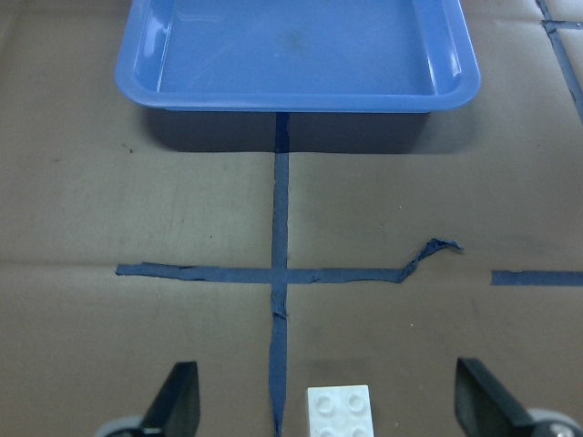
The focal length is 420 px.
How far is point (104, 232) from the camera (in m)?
0.279
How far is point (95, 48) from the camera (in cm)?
35.8
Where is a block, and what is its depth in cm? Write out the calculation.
Location: (339, 410)
Edges: (308, 413), (370, 410)
Size in the image = √((370 − 308)² + (413 − 410)²) = 62 px
True size ≈ 3.1 cm
Depth = focal length × true size / size in the image = 420 × 3.1 / 62 = 21.0 cm
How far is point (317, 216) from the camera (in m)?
0.288
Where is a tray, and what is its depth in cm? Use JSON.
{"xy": [195, 55], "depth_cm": 35.5}
